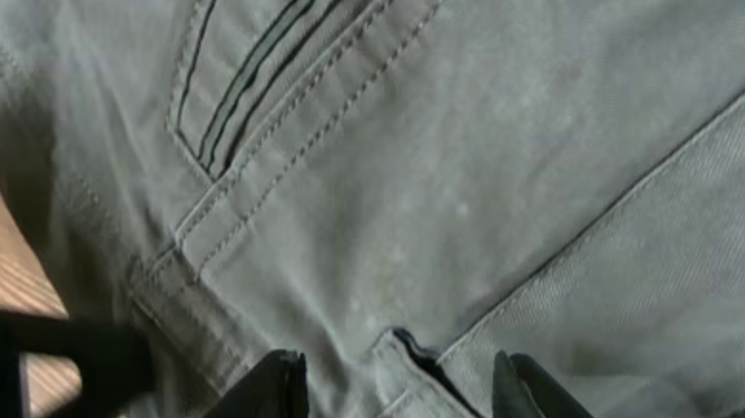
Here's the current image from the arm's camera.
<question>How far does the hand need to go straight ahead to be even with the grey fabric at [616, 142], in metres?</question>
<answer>0.049 m</answer>
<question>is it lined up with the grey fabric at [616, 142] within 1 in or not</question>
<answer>No</answer>
